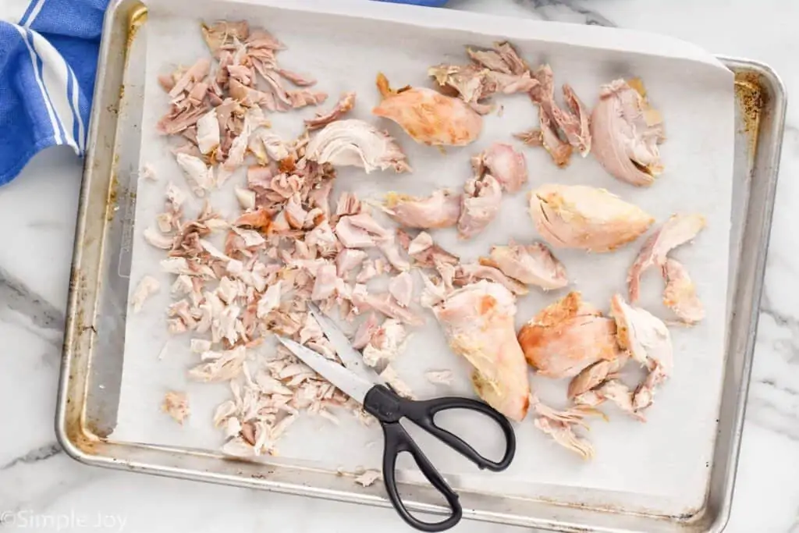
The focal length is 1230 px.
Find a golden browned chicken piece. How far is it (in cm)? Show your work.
Location: (488, 344)
Endpoints: (465, 287), (520, 420)
Span in the image = √((520 - 465)² + (420 - 287)²) = 144 px
Real span ≈ 9.8 cm
Depth = focal length · real span / span in the image = 1230 · 9.8 / 144 = 83.7 cm
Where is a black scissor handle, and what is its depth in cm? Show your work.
Location: (426, 421)
Endpoints: (367, 395), (515, 447)
Span in the image = √((515 - 367)² + (447 - 395)²) = 157 px
Real span ≈ 10.6 cm
Depth = focal length · real span / span in the image = 1230 · 10.6 / 157 = 83.0 cm
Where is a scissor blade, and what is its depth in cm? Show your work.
Location: (331, 371)
Endpoints: (277, 336), (365, 393)
Span in the image = √((365 - 277)² + (393 - 336)²) = 105 px
Real span ≈ 7.2 cm
Depth = focal length · real span / span in the image = 1230 · 7.2 / 105 = 84.3 cm
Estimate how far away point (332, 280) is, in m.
0.859
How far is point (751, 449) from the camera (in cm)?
87.8
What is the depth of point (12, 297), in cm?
88.9
